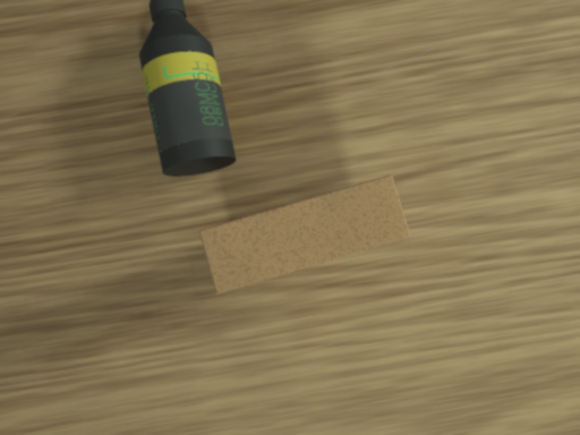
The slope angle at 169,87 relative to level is 12°.
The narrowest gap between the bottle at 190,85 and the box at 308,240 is 6 cm.
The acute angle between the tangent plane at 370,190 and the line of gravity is 90°.
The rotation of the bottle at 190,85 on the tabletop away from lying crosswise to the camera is 78°.
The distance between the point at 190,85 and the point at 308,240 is 19 cm.
